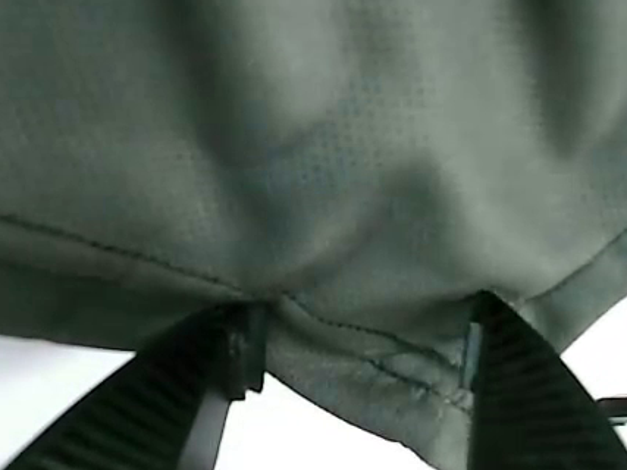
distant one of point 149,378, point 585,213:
point 585,213
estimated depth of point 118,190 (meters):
0.100
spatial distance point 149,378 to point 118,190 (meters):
0.029
